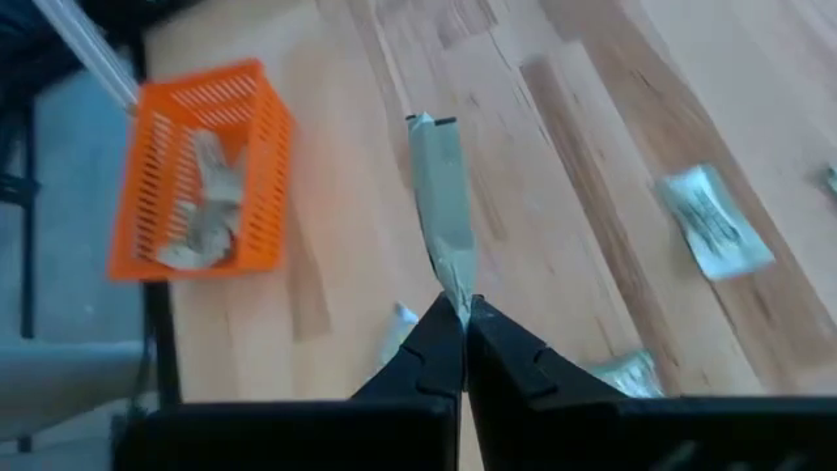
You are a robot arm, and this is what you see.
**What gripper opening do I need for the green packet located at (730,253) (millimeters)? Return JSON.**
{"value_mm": 32}

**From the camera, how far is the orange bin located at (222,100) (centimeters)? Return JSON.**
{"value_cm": 32.9}

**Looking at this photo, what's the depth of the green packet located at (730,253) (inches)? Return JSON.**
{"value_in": 9.0}

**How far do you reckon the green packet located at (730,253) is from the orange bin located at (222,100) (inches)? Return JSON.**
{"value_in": 14.1}

